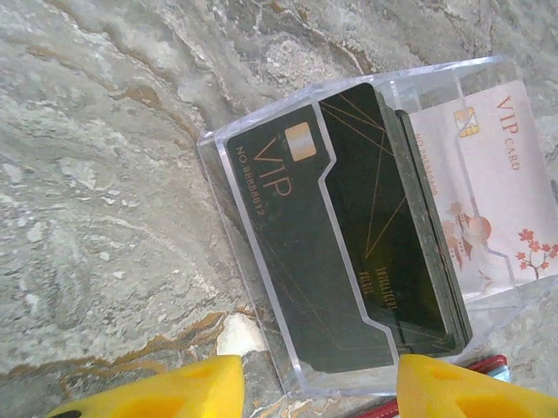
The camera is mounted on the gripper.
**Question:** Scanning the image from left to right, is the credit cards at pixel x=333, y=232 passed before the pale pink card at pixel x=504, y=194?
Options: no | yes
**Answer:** yes

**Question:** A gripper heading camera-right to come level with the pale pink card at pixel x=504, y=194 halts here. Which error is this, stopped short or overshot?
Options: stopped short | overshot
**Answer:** stopped short

